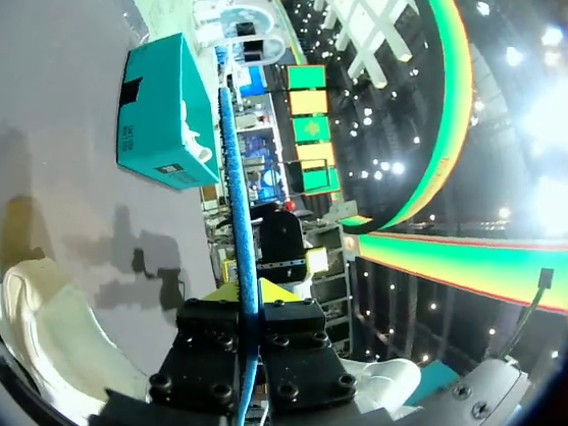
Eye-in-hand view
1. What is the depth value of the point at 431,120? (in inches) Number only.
135.9
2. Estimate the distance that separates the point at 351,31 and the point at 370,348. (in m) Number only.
10.040
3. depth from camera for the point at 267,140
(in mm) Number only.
6433
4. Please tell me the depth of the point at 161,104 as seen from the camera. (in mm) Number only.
307
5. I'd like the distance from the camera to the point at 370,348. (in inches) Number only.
239.6
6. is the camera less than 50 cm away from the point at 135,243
Yep
